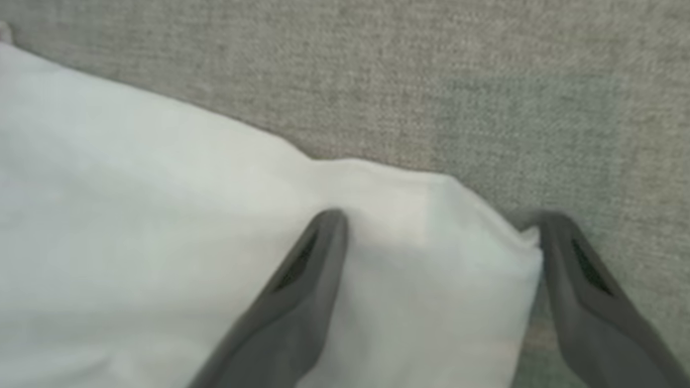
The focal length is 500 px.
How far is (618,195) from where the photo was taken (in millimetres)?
85

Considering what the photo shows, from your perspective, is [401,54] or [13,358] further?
[13,358]

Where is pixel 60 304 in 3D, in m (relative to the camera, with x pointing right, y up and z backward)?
(-0.063, -0.025, -0.121)

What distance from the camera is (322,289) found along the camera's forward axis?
89 millimetres

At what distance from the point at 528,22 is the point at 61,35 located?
99 mm

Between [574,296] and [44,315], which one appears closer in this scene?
[574,296]

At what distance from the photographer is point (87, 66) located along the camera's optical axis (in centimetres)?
11.4

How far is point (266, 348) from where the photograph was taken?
0.253 ft

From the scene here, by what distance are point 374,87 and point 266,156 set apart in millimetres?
26

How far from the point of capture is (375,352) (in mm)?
101

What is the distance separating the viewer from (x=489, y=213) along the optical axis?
9.2 centimetres

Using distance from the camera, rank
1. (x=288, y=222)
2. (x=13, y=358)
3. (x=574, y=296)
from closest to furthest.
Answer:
(x=574, y=296) < (x=288, y=222) < (x=13, y=358)

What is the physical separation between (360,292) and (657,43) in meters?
0.073

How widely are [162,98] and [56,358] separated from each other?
2.58 inches

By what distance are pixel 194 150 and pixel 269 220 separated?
0.069 ft

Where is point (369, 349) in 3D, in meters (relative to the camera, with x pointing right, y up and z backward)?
(0.005, -0.031, -0.101)

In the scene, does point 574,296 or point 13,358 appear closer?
point 574,296

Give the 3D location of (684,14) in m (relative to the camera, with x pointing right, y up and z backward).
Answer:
(0.058, 0.031, -0.076)

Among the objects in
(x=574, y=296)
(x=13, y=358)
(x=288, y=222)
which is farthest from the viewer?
(x=13, y=358)

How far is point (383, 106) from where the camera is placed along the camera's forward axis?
95 mm

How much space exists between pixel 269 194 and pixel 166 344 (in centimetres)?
4.2

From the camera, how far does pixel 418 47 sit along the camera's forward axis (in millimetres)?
91

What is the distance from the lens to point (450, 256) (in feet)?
0.309
